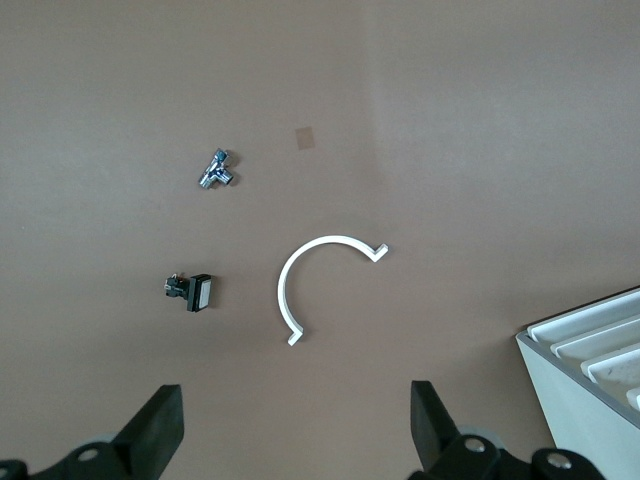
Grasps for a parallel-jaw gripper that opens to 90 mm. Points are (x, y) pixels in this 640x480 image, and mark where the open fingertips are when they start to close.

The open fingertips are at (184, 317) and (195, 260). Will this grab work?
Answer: Yes

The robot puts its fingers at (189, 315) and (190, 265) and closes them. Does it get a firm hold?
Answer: Yes

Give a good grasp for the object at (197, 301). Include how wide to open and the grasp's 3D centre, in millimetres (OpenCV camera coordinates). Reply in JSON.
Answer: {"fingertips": [[189, 267], [189, 313]], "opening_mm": 69, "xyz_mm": [-197, 68, 570]}

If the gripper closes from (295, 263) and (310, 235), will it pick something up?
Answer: No

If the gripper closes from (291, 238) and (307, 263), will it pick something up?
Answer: Yes

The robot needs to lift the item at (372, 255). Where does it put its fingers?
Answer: [[289, 246], [304, 261]]

